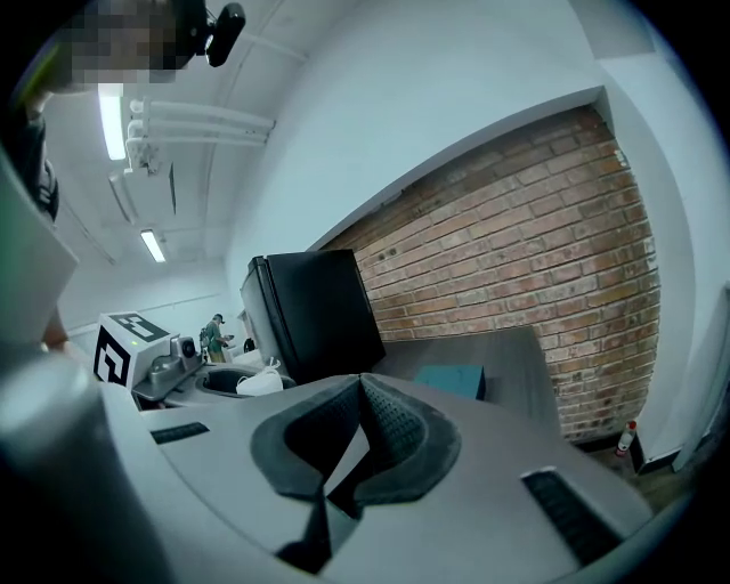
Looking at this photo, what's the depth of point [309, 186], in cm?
Close to 93.7 cm.
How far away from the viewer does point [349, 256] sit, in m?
Approximately 0.666 m.
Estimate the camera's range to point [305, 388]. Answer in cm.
Estimated at 8.7 cm.
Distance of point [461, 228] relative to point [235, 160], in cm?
~266.1 cm
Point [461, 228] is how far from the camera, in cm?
Roughly 59.1 cm.
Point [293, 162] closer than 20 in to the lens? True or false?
False
